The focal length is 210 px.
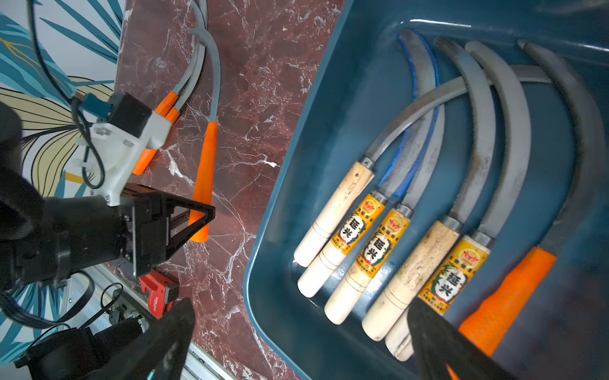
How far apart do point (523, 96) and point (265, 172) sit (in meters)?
0.268

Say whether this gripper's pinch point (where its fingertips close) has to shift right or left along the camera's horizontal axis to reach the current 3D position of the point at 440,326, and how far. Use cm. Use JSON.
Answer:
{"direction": "right", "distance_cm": 5.0}

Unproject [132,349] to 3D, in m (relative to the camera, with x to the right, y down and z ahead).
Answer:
(-0.051, 0.047, 0.066)

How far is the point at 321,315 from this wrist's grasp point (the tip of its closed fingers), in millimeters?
181

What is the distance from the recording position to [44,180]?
45.7 centimetres

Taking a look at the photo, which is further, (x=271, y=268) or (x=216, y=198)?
(x=216, y=198)

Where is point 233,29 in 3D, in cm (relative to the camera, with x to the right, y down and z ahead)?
(-9.7, -21.9, 31.7)

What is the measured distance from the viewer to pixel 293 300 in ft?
0.841

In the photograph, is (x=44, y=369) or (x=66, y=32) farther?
(x=66, y=32)

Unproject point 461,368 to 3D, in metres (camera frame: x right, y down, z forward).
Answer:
(0.051, 0.053, 0.067)

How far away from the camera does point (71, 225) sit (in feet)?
0.528

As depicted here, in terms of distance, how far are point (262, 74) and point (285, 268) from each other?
24.5cm

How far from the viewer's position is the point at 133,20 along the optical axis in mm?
422

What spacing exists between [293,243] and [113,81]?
0.582 m

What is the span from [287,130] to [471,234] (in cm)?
22.1

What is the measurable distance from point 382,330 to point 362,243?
80mm

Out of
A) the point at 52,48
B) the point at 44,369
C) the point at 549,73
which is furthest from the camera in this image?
the point at 52,48

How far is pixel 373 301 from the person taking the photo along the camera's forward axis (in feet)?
0.765

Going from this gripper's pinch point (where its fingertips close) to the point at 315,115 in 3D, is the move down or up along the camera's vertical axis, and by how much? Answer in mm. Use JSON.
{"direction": "up", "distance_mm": 114}

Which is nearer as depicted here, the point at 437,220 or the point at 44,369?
the point at 437,220

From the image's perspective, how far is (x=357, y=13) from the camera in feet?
0.604

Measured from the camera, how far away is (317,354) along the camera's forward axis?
0.710 feet

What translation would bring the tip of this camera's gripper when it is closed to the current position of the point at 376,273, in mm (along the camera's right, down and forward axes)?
(78, 30, 121)

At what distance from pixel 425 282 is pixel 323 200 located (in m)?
0.127

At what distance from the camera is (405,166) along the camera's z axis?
0.211 m

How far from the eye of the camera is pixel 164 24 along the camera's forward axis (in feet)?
1.254

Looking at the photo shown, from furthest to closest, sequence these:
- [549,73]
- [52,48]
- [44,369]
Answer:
[52,48] > [44,369] > [549,73]
